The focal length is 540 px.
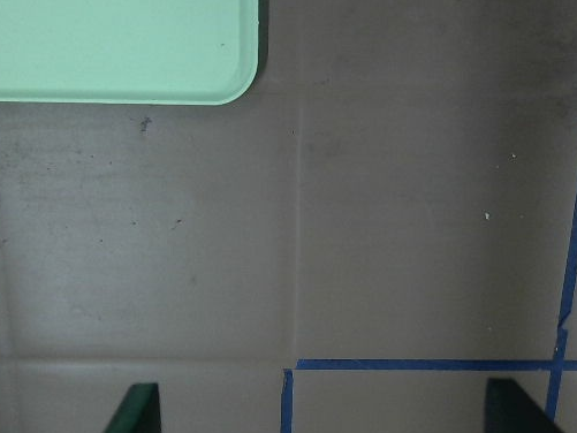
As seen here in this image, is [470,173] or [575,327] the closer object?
[470,173]

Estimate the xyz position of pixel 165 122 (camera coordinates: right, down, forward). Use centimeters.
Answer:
(-9.6, -7.3, 41.3)

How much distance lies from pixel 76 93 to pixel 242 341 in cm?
24.3

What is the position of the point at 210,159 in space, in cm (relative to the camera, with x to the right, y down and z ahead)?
(-6.2, -4.5, 42.1)

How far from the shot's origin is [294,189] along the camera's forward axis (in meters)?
0.429

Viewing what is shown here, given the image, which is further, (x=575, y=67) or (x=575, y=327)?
(x=575, y=327)

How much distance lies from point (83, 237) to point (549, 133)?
1.256 ft

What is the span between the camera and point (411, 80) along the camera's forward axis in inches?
16.12

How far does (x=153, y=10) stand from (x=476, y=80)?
24.9 cm

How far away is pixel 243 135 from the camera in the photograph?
16.42 inches

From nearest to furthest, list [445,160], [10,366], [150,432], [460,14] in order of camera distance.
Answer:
[150,432] → [460,14] → [445,160] → [10,366]

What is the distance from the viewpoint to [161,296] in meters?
0.450

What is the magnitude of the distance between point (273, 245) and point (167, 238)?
0.087 metres

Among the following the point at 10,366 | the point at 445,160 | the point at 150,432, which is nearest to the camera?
the point at 150,432

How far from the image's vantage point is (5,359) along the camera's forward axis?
1.511ft

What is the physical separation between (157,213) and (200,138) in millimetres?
71

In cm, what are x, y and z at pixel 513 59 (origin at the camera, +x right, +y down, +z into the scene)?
(17.1, -12.0, 40.7)

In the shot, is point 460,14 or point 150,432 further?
point 460,14

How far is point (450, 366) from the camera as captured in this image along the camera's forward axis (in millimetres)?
474

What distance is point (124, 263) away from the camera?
1.448 ft

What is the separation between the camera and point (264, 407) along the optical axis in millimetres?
480

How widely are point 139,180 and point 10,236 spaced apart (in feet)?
0.386

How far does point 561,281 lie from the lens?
45.6cm
